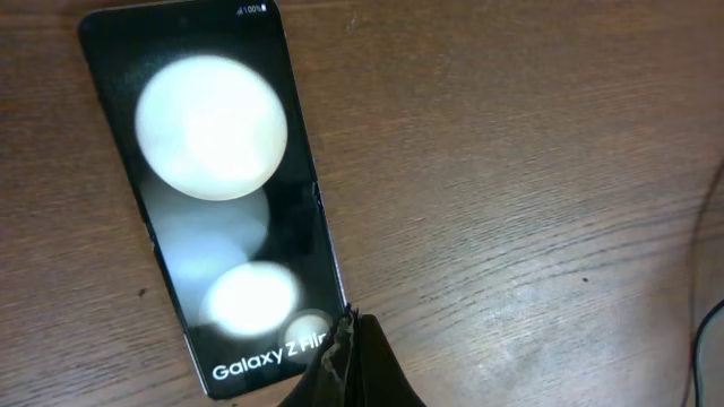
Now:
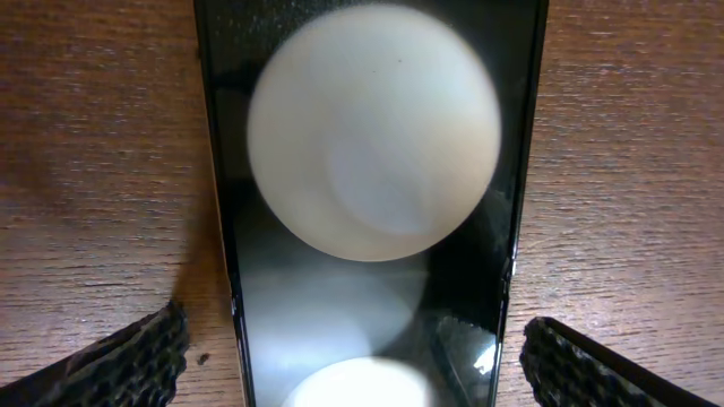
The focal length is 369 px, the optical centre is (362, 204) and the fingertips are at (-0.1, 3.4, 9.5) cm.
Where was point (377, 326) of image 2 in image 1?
[246, 240]
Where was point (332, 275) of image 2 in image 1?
[210, 212]
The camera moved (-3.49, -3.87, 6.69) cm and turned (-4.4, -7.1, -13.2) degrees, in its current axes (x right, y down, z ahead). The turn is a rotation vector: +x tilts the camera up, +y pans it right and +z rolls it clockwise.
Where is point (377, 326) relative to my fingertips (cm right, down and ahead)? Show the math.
In image 1: (246, 240)
Lens distortion: small
Without the rotation = (246, 240) rotated by (4.4, 7.1, 13.2) degrees = (293, 190)
Shift in y = 190 - 326 = -136 px
Pixels from centre = 190 - 204 = -14 px
Depth = (focal length * move down - pixels from centre * move ahead) / shift = (369 * (-3.87) - (-14) * 6.69) / (-136) = (-1428.03 - (-93.66)) / (-136) = -1334.37 / (-136) = 9.8 cm
Right of the camera = (x - centre x) * depth / focal length = (377 - 362) * 9.8 / 369 = 0.4 cm
Down from the camera = (y - centre y) * depth / focal length = (326 - 204) * 9.8 / 369 = 3.2 cm
Offset = (right, down, depth) - fingertips = (0.4, 3.2, 9.8) - (-0.1, 3.4, 9.5) = (0.5, -0.2, 0.3) cm
Between the fingers? yes
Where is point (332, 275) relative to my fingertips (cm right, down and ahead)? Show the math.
In image 1: (210, 212)
Lens distortion: small
Without the rotation = (210, 212) rotated by (4.4, 7.1, 13.2) degrees = (265, 156)
Shift in y = 156 - 275 = -119 px
Pixels from centre = 156 - 204 = -48 px
Depth = (focal length * move down - pixels from centre * move ahead) / shift = (369 * (-3.87) - (-48) * 6.69) / (-119) = (-1428.03 - (-321.12)) / (-119) = -1106.91 / (-119) = 9.3 cm
Right of the camera = (x - centre x) * depth / focal length = (332 - 362) * 9.3 / 369 = -0.8 cm
Down from the camera = (y - centre y) * depth / focal length = (275 - 204) * 9.3 / 369 = 1.8 cm
Offset = (right, down, depth) - fingertips = (-0.8, 1.8, 9.3) - (-0.1, 3.4, 9.5) = (-0.7, -1.6, -0.2) cm
Between the fingers? maybe
